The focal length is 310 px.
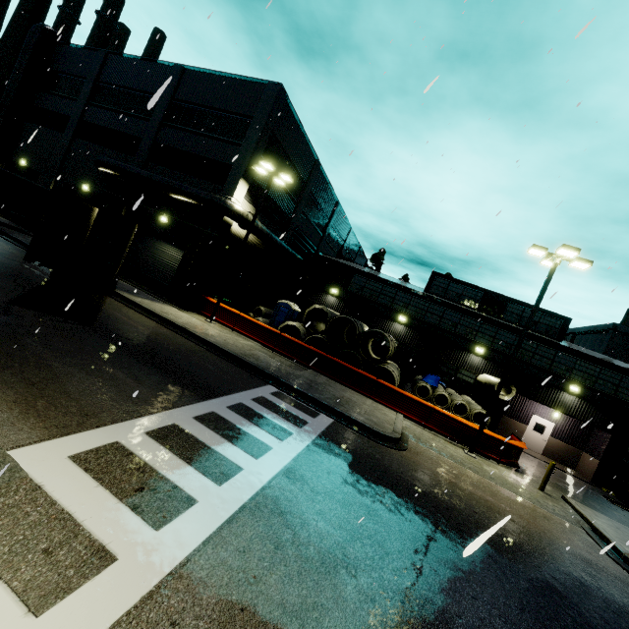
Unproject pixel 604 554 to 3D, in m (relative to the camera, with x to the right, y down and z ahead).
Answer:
(9.13, 7.56, 9.89)

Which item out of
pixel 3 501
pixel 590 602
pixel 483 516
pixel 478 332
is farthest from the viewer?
pixel 478 332

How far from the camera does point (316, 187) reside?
2908 centimetres

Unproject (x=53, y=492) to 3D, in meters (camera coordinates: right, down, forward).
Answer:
(-3.34, 2.29, 4.03)

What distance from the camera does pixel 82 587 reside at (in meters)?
3.16

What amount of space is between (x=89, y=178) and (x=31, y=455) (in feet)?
85.3

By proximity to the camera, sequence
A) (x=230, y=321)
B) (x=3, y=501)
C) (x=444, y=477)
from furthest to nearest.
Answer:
(x=230, y=321) → (x=444, y=477) → (x=3, y=501)

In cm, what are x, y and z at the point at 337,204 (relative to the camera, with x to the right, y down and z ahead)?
(254, -1204, 3456)

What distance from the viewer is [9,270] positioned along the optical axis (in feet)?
41.2

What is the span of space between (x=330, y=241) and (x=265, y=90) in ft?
65.0

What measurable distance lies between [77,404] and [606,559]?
15.0m

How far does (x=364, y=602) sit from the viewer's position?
4.39 meters

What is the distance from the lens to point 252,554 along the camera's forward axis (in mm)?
4383

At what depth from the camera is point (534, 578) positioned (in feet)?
22.5

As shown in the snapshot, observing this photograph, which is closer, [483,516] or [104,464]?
[104,464]

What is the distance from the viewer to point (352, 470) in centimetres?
821

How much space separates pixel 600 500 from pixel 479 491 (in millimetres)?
12145

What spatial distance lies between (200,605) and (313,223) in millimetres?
30514

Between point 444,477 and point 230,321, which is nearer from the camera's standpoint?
point 444,477

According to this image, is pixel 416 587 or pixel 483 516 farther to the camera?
pixel 483 516

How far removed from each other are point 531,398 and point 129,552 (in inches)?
976

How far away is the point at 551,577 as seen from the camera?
23.6ft

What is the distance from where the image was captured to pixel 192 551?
4.04m
